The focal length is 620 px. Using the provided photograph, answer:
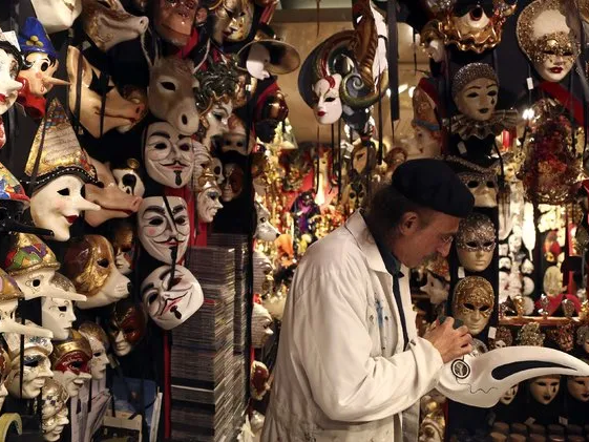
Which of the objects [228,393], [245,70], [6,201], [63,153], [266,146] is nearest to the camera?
[6,201]

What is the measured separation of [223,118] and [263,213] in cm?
151

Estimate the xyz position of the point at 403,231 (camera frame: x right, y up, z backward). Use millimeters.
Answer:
(273, -26, -1538)

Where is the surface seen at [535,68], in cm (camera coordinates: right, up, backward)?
(118, 74, -301)

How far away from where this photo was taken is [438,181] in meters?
1.49

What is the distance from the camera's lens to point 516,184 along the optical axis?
4.95 metres

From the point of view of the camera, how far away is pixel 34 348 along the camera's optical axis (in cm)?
162

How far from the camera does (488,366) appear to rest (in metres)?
1.73

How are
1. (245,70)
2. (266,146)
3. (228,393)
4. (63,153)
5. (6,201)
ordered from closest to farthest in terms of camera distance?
(6,201)
(63,153)
(245,70)
(228,393)
(266,146)

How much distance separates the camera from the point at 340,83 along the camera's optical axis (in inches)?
134

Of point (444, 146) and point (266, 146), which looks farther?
point (266, 146)

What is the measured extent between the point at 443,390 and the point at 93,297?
1173 mm

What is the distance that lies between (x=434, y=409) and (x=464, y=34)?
188cm

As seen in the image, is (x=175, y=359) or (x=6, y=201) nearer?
(x=6, y=201)

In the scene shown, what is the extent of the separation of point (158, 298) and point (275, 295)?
7.97 ft

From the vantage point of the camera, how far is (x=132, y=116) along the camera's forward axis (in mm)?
2271

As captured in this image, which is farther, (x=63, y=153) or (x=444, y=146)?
(x=444, y=146)

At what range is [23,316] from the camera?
5.20 feet

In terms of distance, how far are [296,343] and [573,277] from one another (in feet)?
11.0

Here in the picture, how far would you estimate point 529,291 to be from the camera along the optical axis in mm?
6592

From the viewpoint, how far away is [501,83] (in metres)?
3.00

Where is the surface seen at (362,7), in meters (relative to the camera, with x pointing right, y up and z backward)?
(0.31, 0.98, -2.84)

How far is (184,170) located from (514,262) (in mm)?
5136
